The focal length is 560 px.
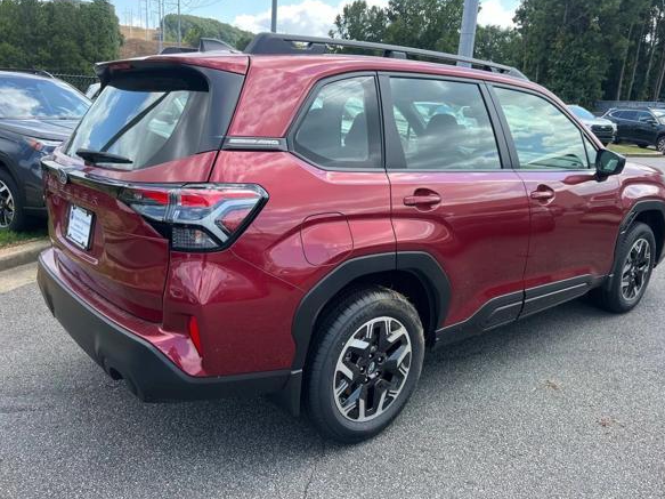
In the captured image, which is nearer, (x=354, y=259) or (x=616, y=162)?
(x=354, y=259)

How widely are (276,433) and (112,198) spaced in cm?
139

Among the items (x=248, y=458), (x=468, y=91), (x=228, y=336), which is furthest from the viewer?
(x=468, y=91)

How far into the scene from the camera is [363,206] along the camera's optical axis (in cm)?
248

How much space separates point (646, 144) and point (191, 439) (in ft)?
83.0

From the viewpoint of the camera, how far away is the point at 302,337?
239cm

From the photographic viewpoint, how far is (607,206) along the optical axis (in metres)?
3.90

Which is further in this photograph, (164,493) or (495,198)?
(495,198)

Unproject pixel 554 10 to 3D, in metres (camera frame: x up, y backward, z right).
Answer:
(17.96, -41.92, 16.76)

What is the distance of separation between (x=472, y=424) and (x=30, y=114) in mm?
5733

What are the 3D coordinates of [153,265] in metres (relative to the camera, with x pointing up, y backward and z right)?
(-0.06, -2.20, -0.69)

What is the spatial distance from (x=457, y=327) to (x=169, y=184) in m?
1.75

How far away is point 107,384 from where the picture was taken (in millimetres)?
3270

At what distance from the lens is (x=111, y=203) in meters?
2.33

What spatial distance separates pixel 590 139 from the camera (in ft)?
12.9

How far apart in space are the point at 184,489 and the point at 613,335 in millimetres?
3246

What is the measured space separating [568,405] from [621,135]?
963 inches

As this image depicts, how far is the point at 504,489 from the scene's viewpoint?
2.47 meters

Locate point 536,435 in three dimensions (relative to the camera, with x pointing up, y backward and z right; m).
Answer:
(-0.95, -2.87, 1.04)

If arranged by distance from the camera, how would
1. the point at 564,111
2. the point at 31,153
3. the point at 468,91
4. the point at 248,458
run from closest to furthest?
1. the point at 248,458
2. the point at 468,91
3. the point at 564,111
4. the point at 31,153

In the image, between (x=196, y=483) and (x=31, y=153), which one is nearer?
(x=196, y=483)

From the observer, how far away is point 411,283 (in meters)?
2.91

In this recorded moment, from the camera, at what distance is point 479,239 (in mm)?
2998
